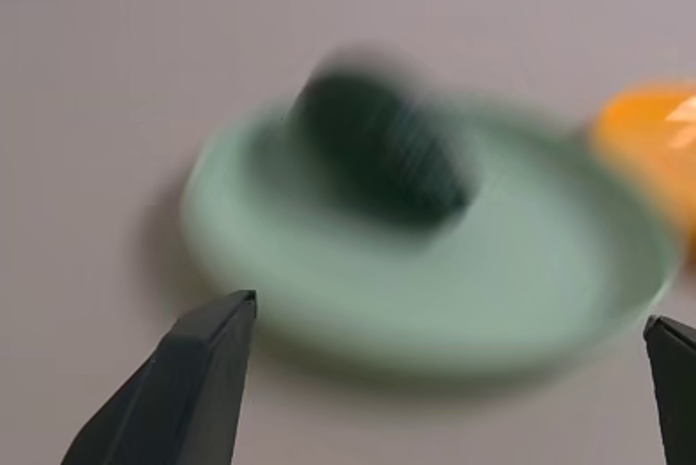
Range to the avocado? I need it in cm. Just the number. 26.8
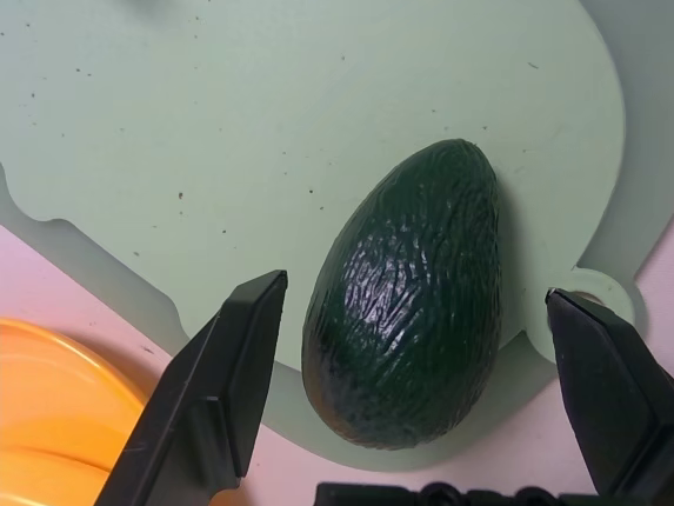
Range to the avocado? I need it in cm. Just the number. 12.2
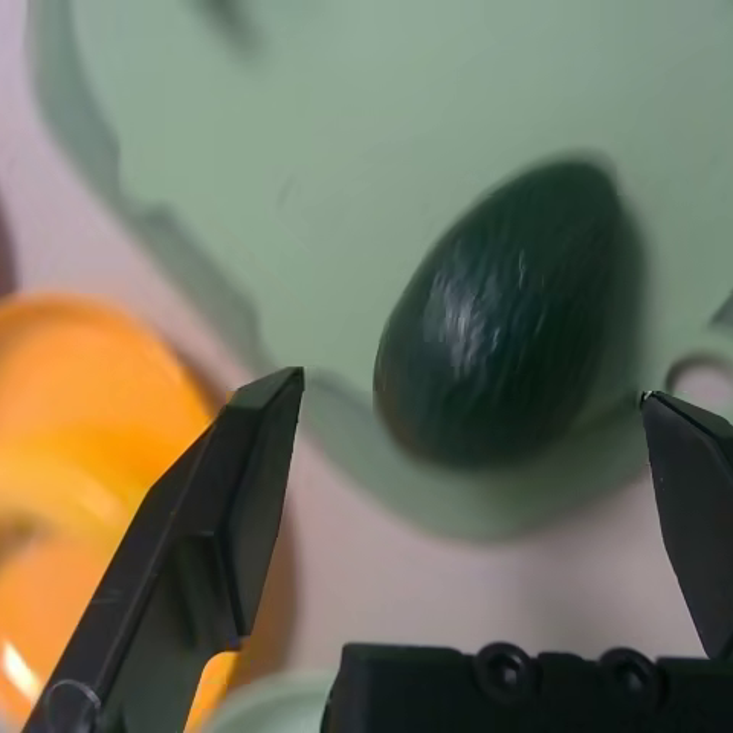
Range to the avocado? I need it in cm. Just the number. 14.7
